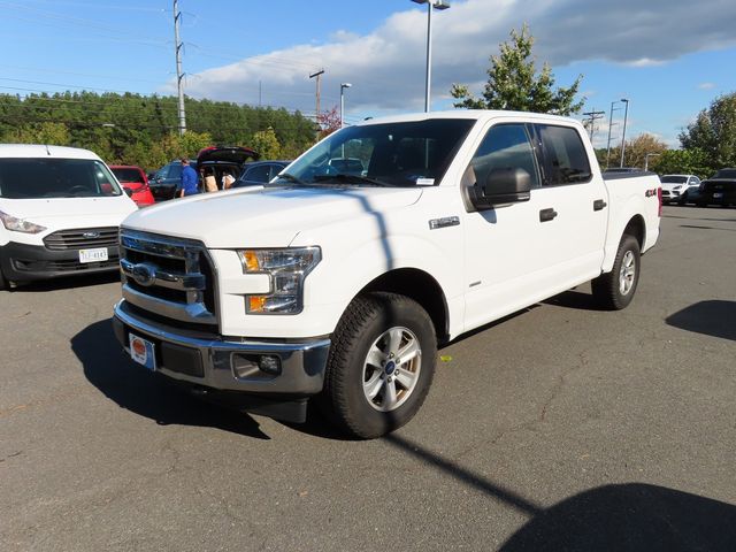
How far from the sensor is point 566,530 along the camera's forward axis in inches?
97.1

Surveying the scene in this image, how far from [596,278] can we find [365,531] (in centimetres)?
434

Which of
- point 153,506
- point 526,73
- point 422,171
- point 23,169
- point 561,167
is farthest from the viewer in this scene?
point 526,73

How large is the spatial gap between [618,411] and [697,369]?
1212mm

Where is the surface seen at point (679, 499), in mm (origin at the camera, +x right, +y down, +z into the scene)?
(1505, 1082, 2684)

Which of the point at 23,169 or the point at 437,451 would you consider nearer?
the point at 437,451

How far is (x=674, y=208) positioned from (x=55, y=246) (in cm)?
2548

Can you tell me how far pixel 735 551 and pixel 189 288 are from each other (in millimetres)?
2765

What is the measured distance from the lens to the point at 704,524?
8.18 ft

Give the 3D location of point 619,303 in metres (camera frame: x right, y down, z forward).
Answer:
(2.71, 0.29, 5.99)

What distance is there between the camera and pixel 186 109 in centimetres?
7894

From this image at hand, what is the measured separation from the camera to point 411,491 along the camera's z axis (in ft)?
9.12

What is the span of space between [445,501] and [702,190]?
90.1 feet

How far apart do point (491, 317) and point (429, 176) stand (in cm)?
114

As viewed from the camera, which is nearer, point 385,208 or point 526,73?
point 385,208

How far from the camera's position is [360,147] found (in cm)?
442

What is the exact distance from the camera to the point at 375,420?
3.19 m

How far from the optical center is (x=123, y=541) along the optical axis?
7.94ft

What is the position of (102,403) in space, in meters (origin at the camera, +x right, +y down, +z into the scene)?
(-1.82, 0.87, 3.80)

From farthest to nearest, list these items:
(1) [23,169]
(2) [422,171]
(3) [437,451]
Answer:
(1) [23,169] → (2) [422,171] → (3) [437,451]

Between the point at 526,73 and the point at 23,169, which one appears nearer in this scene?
the point at 23,169

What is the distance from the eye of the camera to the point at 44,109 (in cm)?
7131

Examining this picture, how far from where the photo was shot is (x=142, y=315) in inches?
132
